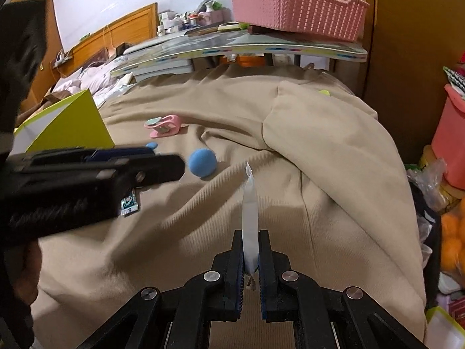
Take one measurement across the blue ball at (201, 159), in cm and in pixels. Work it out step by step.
Physical size ≈ 2.5 cm
Edge pixels: (198, 149), (206, 175)
Size in the image = √((206 - 198)² + (175 - 149)²) = 27 px
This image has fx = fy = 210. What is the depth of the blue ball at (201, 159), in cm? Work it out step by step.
Depth = focal length · physical size / size in the image = 210 · 2.5 / 27 = 19.4 cm
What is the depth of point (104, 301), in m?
0.11
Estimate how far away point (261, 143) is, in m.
0.19
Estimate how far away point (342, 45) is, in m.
0.28
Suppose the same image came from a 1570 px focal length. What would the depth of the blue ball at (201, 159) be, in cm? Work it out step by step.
Depth = focal length · physical size / size in the image = 1570 · 2.5 / 27 = 145.4 cm
